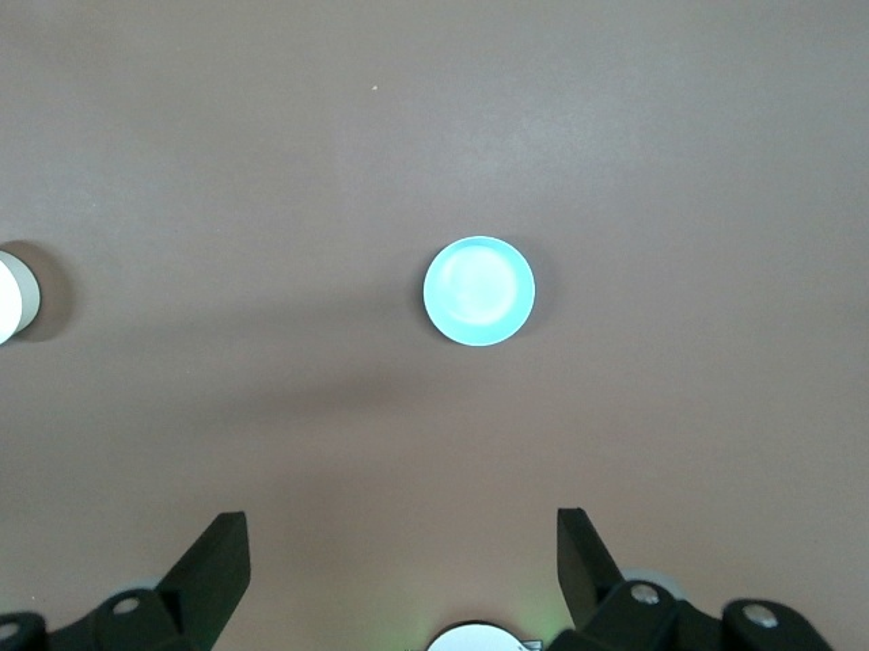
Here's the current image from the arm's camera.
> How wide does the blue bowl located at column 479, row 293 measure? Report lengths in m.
0.125 metres.
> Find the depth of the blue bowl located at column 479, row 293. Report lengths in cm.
60.2 centimetres.
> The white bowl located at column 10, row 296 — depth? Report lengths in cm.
56.2 centimetres.
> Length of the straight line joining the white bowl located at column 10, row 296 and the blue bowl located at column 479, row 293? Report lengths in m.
0.512 metres.
